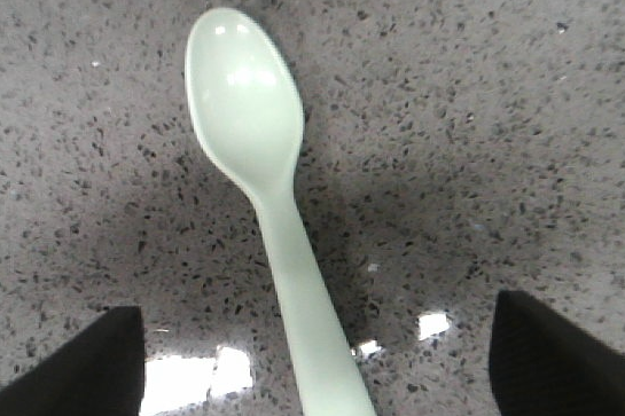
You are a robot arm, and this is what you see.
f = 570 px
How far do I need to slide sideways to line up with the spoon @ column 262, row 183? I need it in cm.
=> 1.6 centimetres left
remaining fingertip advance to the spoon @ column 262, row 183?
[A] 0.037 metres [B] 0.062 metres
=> B
